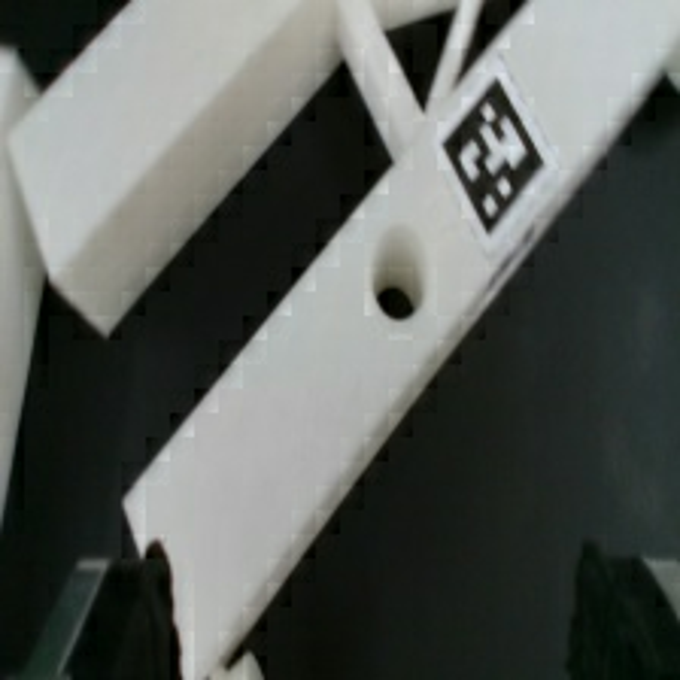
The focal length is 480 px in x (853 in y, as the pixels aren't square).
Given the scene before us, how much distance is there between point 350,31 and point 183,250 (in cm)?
6.8

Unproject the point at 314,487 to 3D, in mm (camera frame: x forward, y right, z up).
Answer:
(118, -8, -21)

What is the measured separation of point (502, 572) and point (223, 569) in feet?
0.265

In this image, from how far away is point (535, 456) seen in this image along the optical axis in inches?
5.79

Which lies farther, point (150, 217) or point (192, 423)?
point (150, 217)

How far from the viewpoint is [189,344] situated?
0.512 feet

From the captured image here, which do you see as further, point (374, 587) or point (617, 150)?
point (617, 150)

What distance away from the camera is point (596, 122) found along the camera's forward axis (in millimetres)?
132

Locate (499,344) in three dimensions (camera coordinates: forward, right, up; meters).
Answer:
(0.153, 0.049, -0.002)

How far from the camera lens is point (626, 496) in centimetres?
14.4

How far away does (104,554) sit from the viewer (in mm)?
147

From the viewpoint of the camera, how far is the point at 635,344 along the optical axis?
0.498 feet

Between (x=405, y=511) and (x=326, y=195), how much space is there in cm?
6.4

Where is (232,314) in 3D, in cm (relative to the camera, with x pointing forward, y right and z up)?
(15.7, -3.7, 0.4)

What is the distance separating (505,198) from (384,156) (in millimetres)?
48

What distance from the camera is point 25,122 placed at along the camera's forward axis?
0.137 meters

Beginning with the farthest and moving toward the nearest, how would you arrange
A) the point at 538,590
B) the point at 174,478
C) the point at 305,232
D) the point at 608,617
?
the point at 305,232 → the point at 538,590 → the point at 174,478 → the point at 608,617

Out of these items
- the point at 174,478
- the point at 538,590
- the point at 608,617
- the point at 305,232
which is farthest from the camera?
the point at 305,232

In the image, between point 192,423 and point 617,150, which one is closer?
point 192,423

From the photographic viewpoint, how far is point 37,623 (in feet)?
0.473

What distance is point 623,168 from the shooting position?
0.162m

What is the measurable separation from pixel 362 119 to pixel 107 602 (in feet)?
0.401

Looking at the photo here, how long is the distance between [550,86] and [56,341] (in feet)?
0.521
